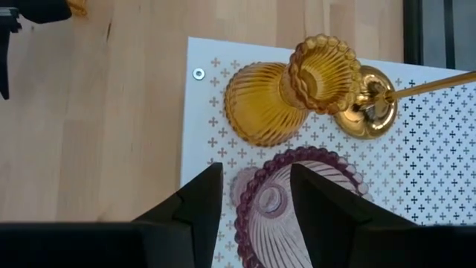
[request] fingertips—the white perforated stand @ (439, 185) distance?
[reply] 9 in
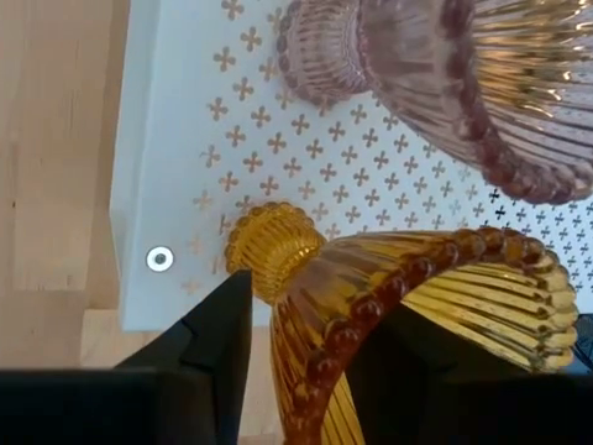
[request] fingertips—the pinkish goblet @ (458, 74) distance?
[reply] 3 in
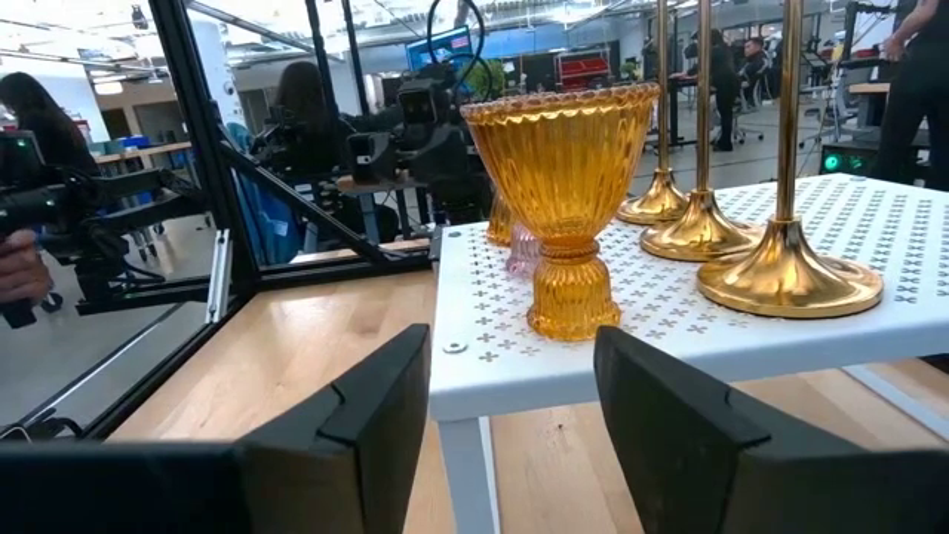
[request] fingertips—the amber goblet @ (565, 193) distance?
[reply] 3 in
